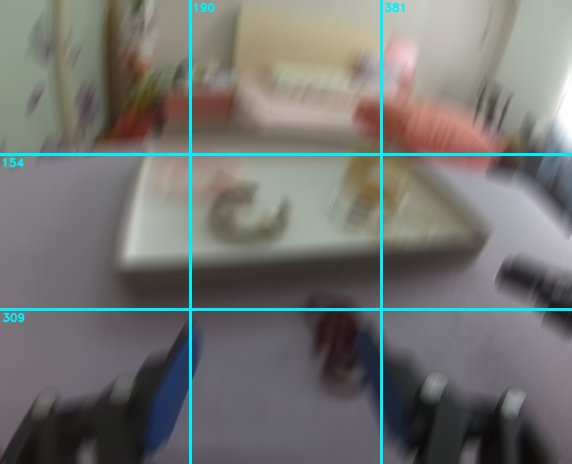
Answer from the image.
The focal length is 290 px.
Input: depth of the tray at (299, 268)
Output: 0.190m.
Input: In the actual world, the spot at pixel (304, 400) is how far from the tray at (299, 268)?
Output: 0.084m.
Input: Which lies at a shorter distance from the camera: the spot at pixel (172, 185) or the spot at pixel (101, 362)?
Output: The spot at pixel (101, 362).
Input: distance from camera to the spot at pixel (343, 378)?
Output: 0.155m.
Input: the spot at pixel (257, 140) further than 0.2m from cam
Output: Yes.
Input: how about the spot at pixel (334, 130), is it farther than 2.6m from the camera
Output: No.
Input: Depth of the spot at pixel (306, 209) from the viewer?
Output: 0.276m.
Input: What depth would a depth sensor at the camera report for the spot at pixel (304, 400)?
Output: 0.142m.
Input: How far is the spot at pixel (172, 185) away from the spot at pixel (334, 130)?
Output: 1.224m.
